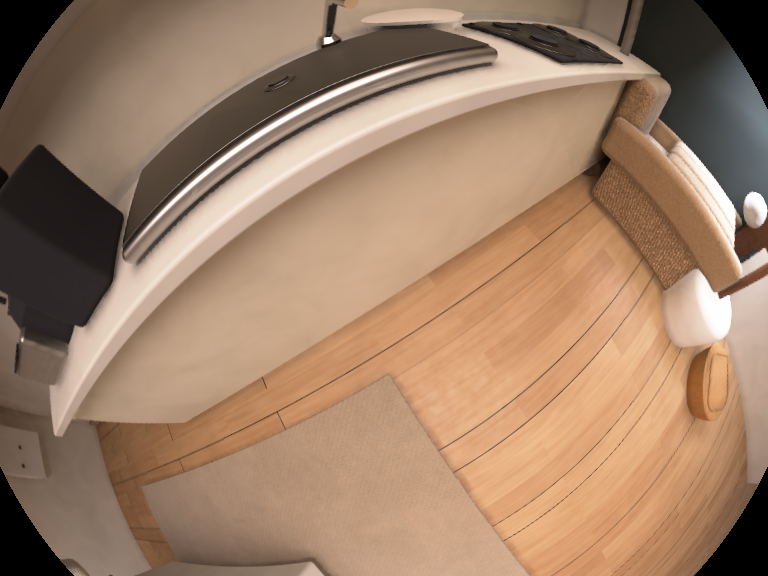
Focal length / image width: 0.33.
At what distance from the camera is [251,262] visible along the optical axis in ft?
1.68

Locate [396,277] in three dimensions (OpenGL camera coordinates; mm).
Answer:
(49, 41, -1007)

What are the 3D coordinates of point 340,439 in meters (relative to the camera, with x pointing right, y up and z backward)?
(-0.194, -0.676, -0.990)

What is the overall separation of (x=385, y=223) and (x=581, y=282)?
3.671ft

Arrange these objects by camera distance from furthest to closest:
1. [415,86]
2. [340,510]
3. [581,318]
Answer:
[581,318] > [340,510] > [415,86]

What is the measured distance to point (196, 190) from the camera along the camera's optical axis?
1.012ft

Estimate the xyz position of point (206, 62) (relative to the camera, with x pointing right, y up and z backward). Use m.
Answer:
(-0.534, 0.679, -0.413)

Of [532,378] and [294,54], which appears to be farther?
[532,378]

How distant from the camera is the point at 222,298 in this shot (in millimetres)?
543

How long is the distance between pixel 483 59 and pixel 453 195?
0.43 m

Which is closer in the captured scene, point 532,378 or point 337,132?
point 337,132

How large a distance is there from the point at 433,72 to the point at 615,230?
5.190 feet

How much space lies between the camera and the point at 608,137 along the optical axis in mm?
822

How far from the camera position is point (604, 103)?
0.65m

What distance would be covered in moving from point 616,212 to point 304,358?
2009 mm

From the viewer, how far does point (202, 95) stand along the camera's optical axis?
496 mm

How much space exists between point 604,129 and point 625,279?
88.6cm

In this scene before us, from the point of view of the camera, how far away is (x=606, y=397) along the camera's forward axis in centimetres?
84.0

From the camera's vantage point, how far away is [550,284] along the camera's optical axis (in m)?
1.10

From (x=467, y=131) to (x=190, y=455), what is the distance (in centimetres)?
211.4

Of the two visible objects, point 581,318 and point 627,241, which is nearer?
point 581,318

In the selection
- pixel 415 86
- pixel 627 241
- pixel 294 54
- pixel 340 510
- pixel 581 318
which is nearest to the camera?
pixel 415 86

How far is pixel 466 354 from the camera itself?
1.06m
